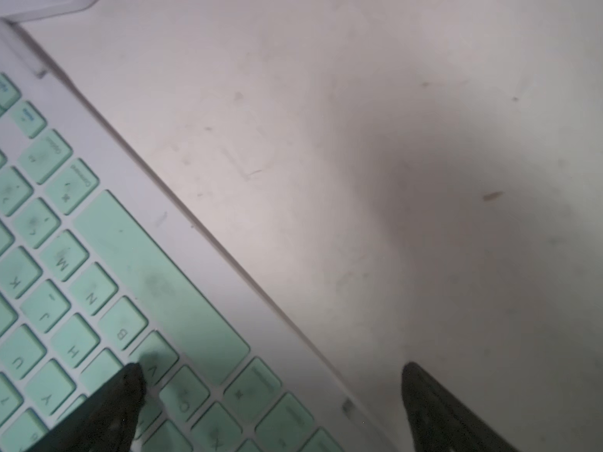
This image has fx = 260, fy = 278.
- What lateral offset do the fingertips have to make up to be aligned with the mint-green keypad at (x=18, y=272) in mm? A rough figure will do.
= 93 to the left
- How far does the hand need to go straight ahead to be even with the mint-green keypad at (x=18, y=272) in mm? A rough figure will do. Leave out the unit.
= 14
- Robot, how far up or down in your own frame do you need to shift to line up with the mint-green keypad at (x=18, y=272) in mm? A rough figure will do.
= 33 up
